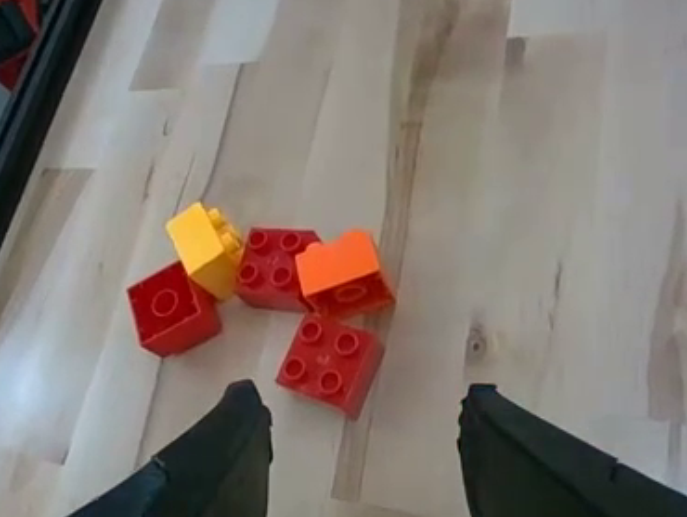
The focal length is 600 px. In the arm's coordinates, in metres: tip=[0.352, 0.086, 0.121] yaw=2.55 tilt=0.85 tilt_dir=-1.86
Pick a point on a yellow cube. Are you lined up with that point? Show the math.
Yellow cube: pixel (205, 237)
Spot straight below the gripper: (458, 503)
Error right in the image ≈ -0.093 m
Error up in the image ≈ 0.111 m
Image right, in the arm's axes = (cos(yaw), sin(yaw)) = (cos(2.55), sin(2.55)) = (-0.830, 0.558)
Image up, in the arm's axes = (-sin(yaw), cos(yaw)) = (-0.558, -0.830)
Move = error right * image right + error up * image up = -0.093 * (-0.830, 0.558) + 0.111 * (-0.558, -0.830) = (0.015, -0.144) m
Goal = tip + move = (0.352, 0.086) + (0.015, -0.144) = (0.367, -0.058) m
Distance to move = sqrt(0.015^2 + (-0.144)^2) = 0.145 m
Lined up (within 0.02 m)? 0.145 >= 0.02, so no
